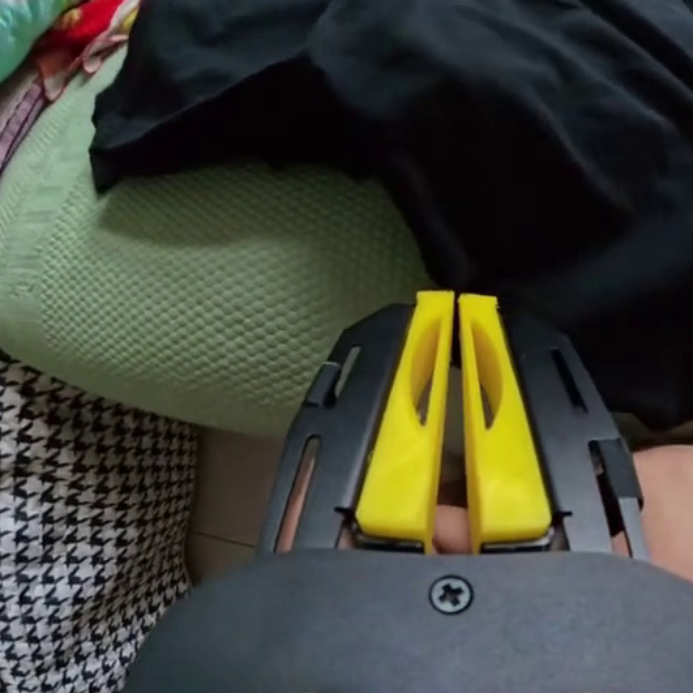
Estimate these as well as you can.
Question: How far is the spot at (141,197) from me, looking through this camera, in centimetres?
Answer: Around 20.7 centimetres.

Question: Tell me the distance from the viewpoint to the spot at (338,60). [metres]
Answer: I'd say 0.130 metres.

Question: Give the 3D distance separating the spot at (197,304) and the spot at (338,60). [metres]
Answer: Looks like 0.137 metres.

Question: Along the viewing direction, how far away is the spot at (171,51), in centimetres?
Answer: Somewhere near 16.8 centimetres.

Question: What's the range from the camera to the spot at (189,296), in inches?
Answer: About 7.6 inches.

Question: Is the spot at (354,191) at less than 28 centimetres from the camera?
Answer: yes

